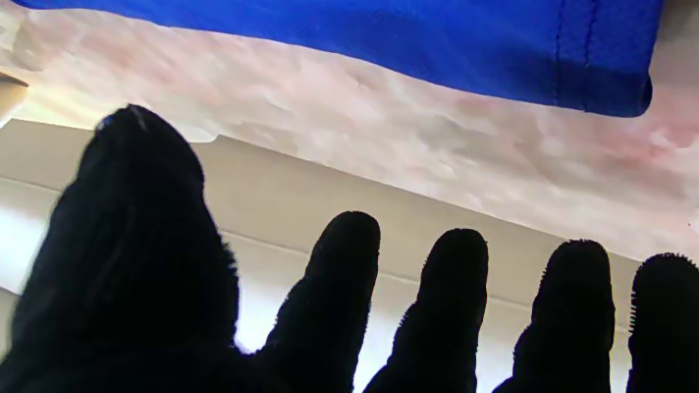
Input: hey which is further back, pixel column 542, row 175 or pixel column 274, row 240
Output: Pixel column 274, row 240.
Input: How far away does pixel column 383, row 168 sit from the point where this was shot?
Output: 11.7 inches.
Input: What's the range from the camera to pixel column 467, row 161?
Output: 9.7 inches.
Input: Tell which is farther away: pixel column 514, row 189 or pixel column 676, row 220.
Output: Pixel column 514, row 189.
